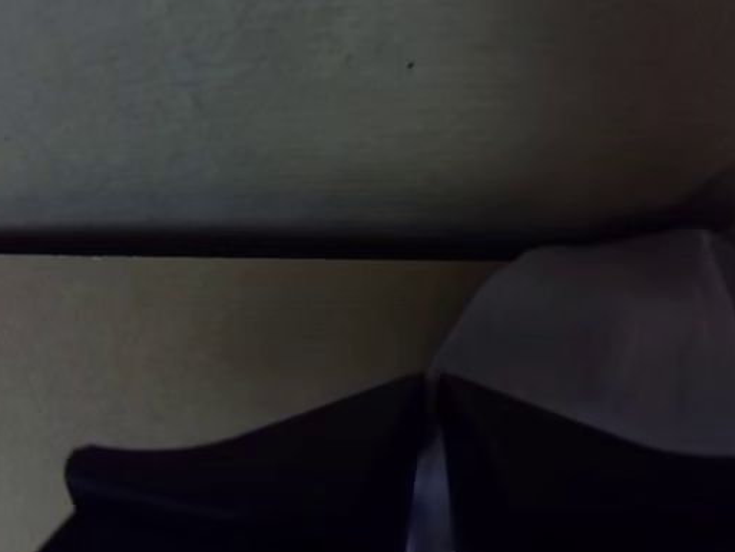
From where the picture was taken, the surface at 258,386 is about 0.135 m away.
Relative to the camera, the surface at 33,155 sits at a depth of 0.125 m.
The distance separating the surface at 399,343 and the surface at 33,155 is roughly 0.127 m.
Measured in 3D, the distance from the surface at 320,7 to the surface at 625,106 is 0.076 m.
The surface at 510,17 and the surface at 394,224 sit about 0.079 m from each other.
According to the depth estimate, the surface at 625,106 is 0.105 m from the camera.
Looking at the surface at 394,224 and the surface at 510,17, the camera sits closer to the surface at 510,17.
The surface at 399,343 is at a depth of 0.139 m.
